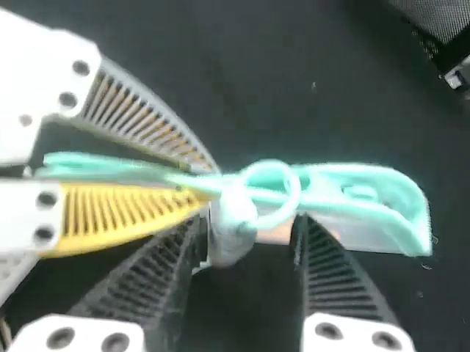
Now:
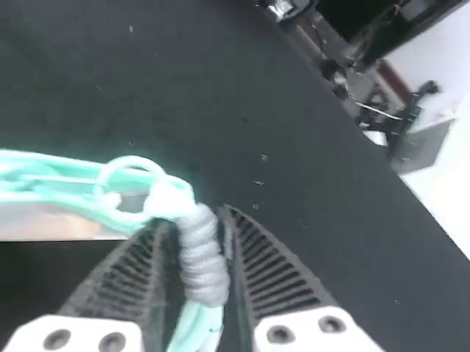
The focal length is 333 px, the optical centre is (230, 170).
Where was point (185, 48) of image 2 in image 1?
[376, 110]
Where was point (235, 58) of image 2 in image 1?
[425, 129]
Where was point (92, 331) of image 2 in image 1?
on the gripper
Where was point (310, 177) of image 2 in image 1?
out of view
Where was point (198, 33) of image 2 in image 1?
[391, 98]
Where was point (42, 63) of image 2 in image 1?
[249, 102]
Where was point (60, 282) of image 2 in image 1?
[220, 309]
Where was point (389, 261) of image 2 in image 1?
out of view
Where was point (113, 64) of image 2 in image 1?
[307, 114]
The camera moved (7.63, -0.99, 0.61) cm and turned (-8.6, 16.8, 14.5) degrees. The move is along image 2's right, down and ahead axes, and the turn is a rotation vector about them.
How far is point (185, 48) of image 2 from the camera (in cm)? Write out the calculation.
In image 1: (376, 110)
Lens distortion: small
With the camera's turn undone = (376, 110) rotated by (8.6, -16.8, -14.5) degrees = (250, 41)
Parallax in x = 250 - 185 = 65 px
Pixels from centre = 250 - 230 = 20 px
Depth = (focal length * move right - pixels from centre * move ahead) / parallax = (333 * 7.63 - 20 * 0.61) / 65 = (2540.79 - 12.2) / 65 = 2528.59 / 65 = 38.9 cm
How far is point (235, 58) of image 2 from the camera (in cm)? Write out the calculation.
In image 1: (425, 129)
Lens distortion: small
With the camera's turn undone = (425, 129) rotated by (8.6, -16.8, -14.5) degrees = (295, 52)
Parallax in x = 295 - 235 = 60 px
Pixels from centre = 295 - 230 = 65 px
Depth = (focal length * move right - pixels from centre * move ahead) / parallax = (333 * 7.63 - 65 * 0.61) / 60 = (2540.79 - 39.65) / 60 = 2501.14 / 60 = 41.7 cm
